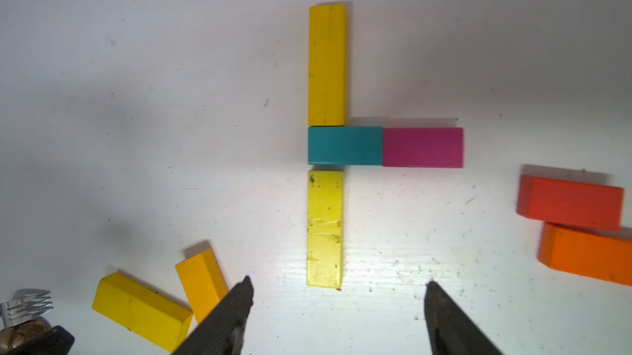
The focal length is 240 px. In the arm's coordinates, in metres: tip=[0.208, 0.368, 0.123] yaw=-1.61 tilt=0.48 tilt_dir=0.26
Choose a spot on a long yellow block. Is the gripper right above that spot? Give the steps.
Long yellow block: pixel (327, 66)
Going straight down, the gripper lands at: (352, 220)
Offset right in the image ≈ -0.021 m
Offset up in the image ≈ 0.118 m
Image right, in the arm's axes = (cos(yaw), sin(yaw)) = (cos(-1.61), sin(-1.61)) = (-0.039, -0.999)
Image up, in the arm's axes = (-sin(yaw), cos(yaw)) = (0.999, -0.039)
Move = offset right * image right + offset up * image up = -0.021 * (-0.039, -0.999) + 0.118 * (0.999, -0.039) = (0.119, 0.016) m
Target = tip + move = (0.208, 0.368) + (0.119, 0.016) = (0.327, 0.384) m
Length of the move = sqrt(0.119^2 + 0.016^2) = 0.120 m
Lined up (within 0.02 m)? 0.120 >= 0.02, so no
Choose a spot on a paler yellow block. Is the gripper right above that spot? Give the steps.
Paler yellow block: pixel (325, 229)
Going straight down, the gripper lands at: (352, 220)
Offset right in the image ≈ -0.022 m
Offset up in the image ≈ -0.004 m
Image right, in the arm's axes = (cos(yaw), sin(yaw)) = (cos(-1.61), sin(-1.61)) = (-0.039, -0.999)
Image up, in the arm's axes = (-sin(yaw), cos(yaw)) = (0.999, -0.039)
Move = offset right * image right + offset up * image up = -0.022 * (-0.039, -0.999) + (-0.004) * (0.999, -0.039) = (-0.003, 0.022) m
Target = tip + move = (0.208, 0.368) + (-0.003, 0.022) = (0.205, 0.390) m
Length of the move = sqrt((-0.003)^2 + 0.022^2) = 0.022 m
Lined up (within 0.02 m)? 0.022 >= 0.02, so no
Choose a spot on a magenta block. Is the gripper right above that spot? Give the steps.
Magenta block: pixel (422, 147)
Going straight down, the gripper lands at: (352, 220)
Offset right in the image ≈ 0.053 m
Offset up in the image ≈ 0.058 m
Image right, in the arm's axes = (cos(yaw), sin(yaw)) = (cos(-1.61), sin(-1.61)) = (-0.039, -0.999)
Image up, in the arm's axes = (-sin(yaw), cos(yaw)) = (0.999, -0.039)
Move = offset right * image right + offset up * image up = 0.053 * (-0.039, -0.999) + 0.058 * (0.999, -0.039) = (0.056, -0.055) m
Target = tip + move = (0.208, 0.368) + (0.056, -0.055) = (0.264, 0.313) m
Length of the move = sqrt(0.056^2 + (-0.055)^2) = 0.078 m
Lined up (within 0.02 m)? 0.078 >= 0.02, so no
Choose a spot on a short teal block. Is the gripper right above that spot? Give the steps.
Short teal block: pixel (344, 146)
Going straight down, the gripper lands at: (352, 220)
Offset right in the image ≈ -0.006 m
Offset up in the image ≈ 0.059 m
Image right, in the arm's axes = (cos(yaw), sin(yaw)) = (cos(-1.61), sin(-1.61)) = (-0.039, -0.999)
Image up, in the arm's axes = (-sin(yaw), cos(yaw)) = (0.999, -0.039)
Move = offset right * image right + offset up * image up = -0.006 * (-0.039, -0.999) + 0.059 * (0.999, -0.039) = (0.059, 0.004) m
Target = tip + move = (0.208, 0.368) + (0.059, 0.004) = (0.267, 0.372) m
Length of the move = sqrt(0.059^2 + 0.004^2) = 0.059 m
Lined up (within 0.02 m)? 0.059 >= 0.02, so no
